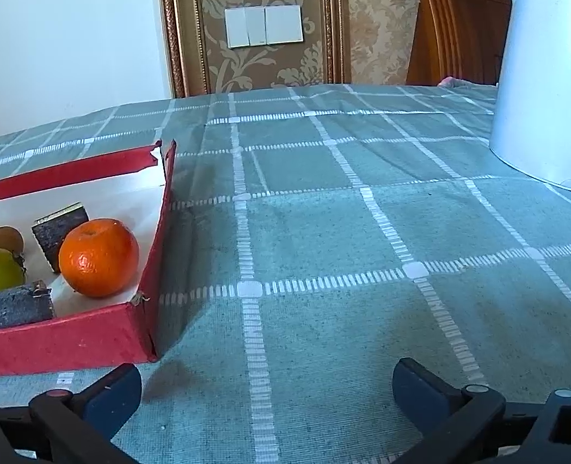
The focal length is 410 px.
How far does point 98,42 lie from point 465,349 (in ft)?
2.887

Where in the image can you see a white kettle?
(565, 66)

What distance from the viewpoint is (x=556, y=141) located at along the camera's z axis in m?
0.298

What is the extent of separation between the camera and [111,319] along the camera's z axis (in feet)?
0.472

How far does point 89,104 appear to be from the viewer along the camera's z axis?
2.602 ft

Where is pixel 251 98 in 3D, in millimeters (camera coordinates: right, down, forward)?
(-46, -191, 558)

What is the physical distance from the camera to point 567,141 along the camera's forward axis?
11.47 inches

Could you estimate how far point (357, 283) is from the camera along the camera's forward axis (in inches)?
8.14

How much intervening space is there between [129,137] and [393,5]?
84.5 cm

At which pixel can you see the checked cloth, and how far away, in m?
[326, 261], 0.223 m

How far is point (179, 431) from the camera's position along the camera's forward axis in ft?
0.442

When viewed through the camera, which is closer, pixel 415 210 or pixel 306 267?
pixel 306 267

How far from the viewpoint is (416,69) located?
3.266ft

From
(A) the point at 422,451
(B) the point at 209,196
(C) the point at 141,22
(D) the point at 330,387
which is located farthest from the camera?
(C) the point at 141,22

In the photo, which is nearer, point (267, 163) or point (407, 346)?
point (407, 346)

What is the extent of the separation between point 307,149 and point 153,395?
274 millimetres

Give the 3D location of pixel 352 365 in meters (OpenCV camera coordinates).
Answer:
(0.028, 0.055, 0.161)

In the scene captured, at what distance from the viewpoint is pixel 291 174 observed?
0.326 meters

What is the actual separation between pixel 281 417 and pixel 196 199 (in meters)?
0.191
